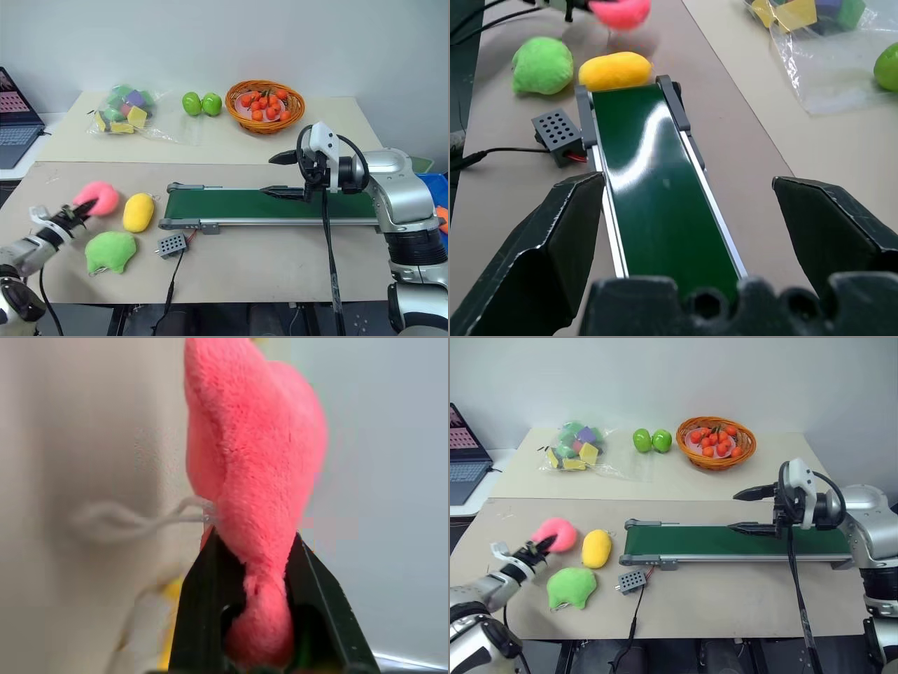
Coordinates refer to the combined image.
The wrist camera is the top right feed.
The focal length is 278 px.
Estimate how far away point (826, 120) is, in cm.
39.0
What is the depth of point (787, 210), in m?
0.095
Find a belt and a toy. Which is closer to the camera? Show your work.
Belt: at (653, 181), depth ≈ 24.5 cm
Toy: at (619, 12), depth ≈ 36.9 cm
Compare the depths: 24.5 < 36.9
Closer: belt
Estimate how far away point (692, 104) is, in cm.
39.1
